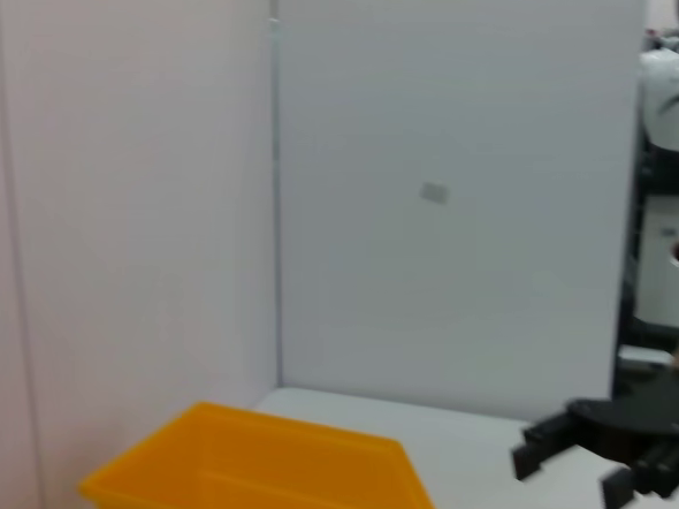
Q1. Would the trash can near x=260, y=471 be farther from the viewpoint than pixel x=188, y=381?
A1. no

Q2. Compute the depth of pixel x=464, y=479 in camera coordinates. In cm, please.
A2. 69.7 cm

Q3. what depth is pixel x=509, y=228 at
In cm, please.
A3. 78.9 cm

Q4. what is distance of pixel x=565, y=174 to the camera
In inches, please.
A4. 29.8 in

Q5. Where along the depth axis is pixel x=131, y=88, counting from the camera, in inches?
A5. 23.7 in

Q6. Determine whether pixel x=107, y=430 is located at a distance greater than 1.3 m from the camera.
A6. no

